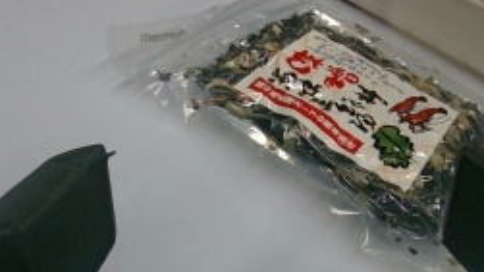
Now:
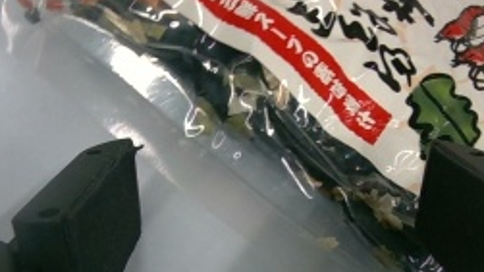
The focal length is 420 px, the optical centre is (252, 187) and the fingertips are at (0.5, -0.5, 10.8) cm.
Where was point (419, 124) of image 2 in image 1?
[379, 146]
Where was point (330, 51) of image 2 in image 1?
[331, 115]
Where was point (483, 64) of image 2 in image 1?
[417, 122]
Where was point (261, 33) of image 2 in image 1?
[296, 109]
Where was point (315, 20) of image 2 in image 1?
[323, 104]
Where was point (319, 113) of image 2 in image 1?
[326, 140]
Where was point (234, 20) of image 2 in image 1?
[283, 104]
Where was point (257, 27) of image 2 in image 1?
[294, 107]
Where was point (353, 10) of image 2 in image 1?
[342, 99]
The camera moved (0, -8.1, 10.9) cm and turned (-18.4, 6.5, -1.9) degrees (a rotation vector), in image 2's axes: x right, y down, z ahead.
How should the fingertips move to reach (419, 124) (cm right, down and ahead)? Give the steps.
Same point in image 1: (379, 146)
Lens distortion: small
Without the rotation = (379, 146) rotated by (18.4, -6.5, 1.9) degrees = (340, 7)
Disparity in y = 7 - 124 = -117 px
Pixels from centre = 7 - 187 = -180 px
Depth = (focal length × move down - pixels from centre × move ahead) / disparity = (420 × (-8.1) - (-180) × 10.9) / (-117) = (-3402 - (-1962)) / (-117) = -1440 / (-117) = 12.3 cm
Right of the camera = (x - centre x) × depth / focal length = (419 - 252) × 12.3 / 420 = 4.9 cm
Down from the camera = (y - centre y) × depth / focal length = (124 - 187) × 12.3 / 420 = -1.8 cm
From the fingertips = (right, down, depth) - fingertips = (4.9, -1.8, 12.3) - (0.5, -0.5, 10.8) = (4.4, -1.3, 1.5) cm
Between the fingers? no
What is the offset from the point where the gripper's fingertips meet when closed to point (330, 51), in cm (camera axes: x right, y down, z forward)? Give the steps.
Same point in image 1: (331, 115)
Lens distortion: small
Without the rotation = (331, 115) rotated by (18.4, -6.5, 1.9) degrees = (293, -33)
Disparity in y = -33 - 51 = -84 px
Pixels from centre = -33 - 187 = -220 px
Depth = (focal length × move down - pixels from centre × move ahead) / disparity = (420 × (-8.1) - (-220) × 10.9) / (-84) = (-3402 - (-2398)) / (-84) = -1004 / (-84) = 12.0 cm
Right of the camera = (x - centre x) × depth / focal length = (330 - 252) × 12.0 / 420 = 2.2 cm
Down from the camera = (y - centre y) × depth / focal length = (51 - 187) × 12.0 / 420 = -3.9 cm
From the fingertips = (right, down, depth) - fingertips = (2.2, -3.9, 12.0) - (0.5, -0.5, 10.8) = (1.7, -3.4, 1.2) cm
Between the fingers? no
